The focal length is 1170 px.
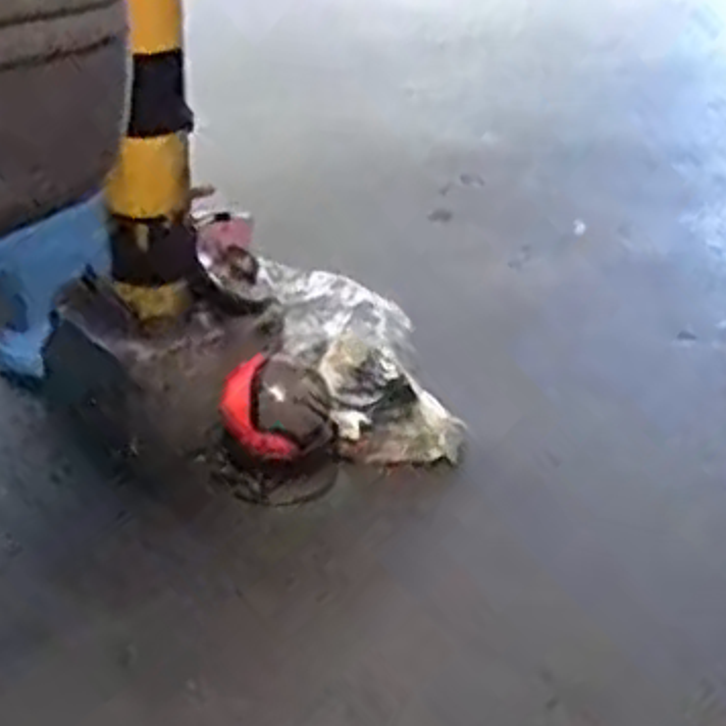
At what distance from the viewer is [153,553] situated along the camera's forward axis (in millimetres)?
1581

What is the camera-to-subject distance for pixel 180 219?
1533mm

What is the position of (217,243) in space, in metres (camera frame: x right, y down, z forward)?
(-0.192, -0.155, 1.572)

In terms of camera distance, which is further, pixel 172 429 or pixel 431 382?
pixel 431 382

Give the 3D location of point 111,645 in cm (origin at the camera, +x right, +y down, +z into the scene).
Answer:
(-34.5, 38.7, 157.9)

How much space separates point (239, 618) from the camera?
1.598 m

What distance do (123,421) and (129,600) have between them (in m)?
0.250

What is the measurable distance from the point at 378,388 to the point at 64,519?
45.5 cm

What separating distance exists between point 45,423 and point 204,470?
8.49 inches

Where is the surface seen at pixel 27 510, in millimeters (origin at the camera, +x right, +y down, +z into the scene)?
(-442, 196, 1543)

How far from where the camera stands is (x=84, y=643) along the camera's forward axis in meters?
1.573

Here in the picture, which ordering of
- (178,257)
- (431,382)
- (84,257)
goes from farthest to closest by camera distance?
(431,382) > (84,257) > (178,257)

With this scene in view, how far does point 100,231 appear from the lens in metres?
1.725

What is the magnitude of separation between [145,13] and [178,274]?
332mm

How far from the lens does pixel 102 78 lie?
0.922m

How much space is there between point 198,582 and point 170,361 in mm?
309

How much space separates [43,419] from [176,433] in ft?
0.595

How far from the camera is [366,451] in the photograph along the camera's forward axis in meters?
1.564

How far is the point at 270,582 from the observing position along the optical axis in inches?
62.75

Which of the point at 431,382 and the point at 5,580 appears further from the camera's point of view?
the point at 431,382

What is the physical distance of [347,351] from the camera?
1629 millimetres

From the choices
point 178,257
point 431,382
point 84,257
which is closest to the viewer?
point 178,257
